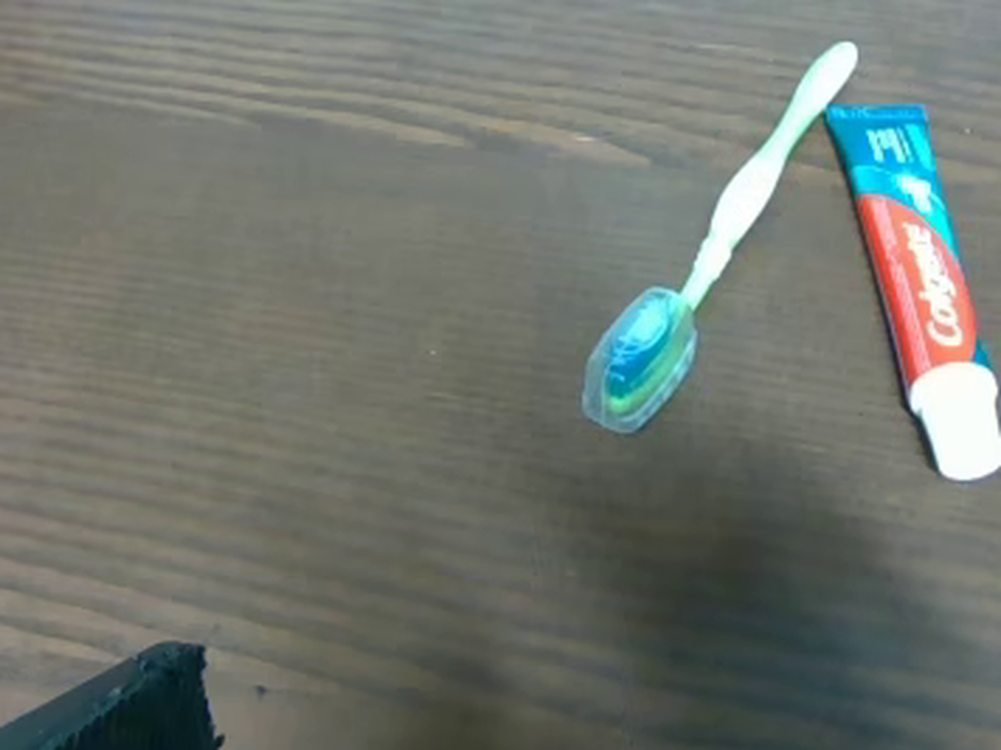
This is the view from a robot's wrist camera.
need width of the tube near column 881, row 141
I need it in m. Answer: 0.022 m.
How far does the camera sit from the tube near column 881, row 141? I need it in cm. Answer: 29.6 cm.
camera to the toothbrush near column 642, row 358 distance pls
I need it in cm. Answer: 23.4 cm.
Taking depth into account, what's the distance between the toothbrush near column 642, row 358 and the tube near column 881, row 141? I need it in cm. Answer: 12.3 cm.
